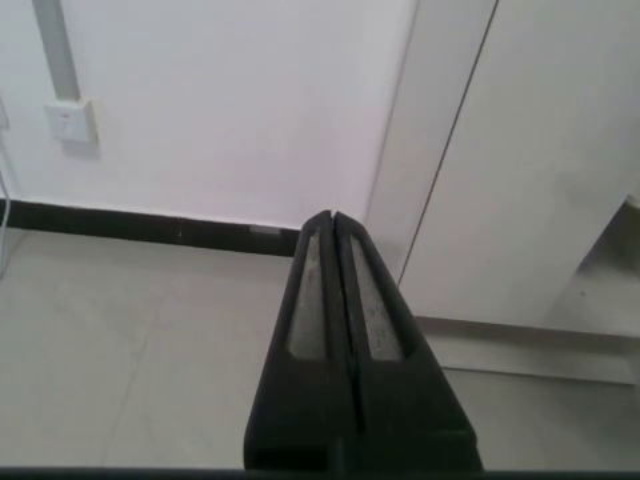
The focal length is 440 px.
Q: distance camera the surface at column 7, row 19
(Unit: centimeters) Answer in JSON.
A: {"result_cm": 68.2}
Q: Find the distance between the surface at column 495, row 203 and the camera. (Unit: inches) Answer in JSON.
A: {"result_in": 23.6}
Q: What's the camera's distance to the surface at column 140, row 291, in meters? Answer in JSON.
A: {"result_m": 0.846}
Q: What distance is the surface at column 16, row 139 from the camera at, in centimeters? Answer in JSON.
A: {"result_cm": 79.8}
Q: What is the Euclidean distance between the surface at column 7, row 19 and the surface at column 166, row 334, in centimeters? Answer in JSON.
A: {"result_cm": 59.5}
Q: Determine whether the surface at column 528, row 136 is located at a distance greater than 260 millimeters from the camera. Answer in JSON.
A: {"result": true}
